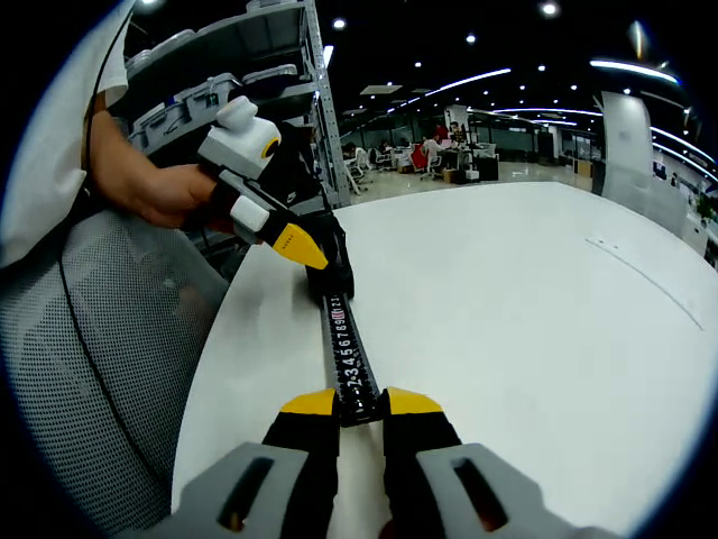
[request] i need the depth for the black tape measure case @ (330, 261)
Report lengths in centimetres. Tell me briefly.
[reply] The black tape measure case @ (330, 261) appears at a camera distance of 22.7 centimetres.
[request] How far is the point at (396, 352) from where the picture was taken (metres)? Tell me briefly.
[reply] Looking through the camera, the point at (396, 352) is about 0.177 metres away.
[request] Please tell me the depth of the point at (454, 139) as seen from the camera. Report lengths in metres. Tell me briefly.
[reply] The distance between the lens and the point at (454, 139) is 4.298 metres.
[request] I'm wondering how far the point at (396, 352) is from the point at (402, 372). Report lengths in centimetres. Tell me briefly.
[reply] The estimated distance from the point at (396, 352) to the point at (402, 372) is 2.0 centimetres.
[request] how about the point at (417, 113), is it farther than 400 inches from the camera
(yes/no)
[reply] No.
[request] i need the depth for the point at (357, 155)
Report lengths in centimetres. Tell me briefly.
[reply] The point at (357, 155) has a depth from the camera of 454.9 centimetres.
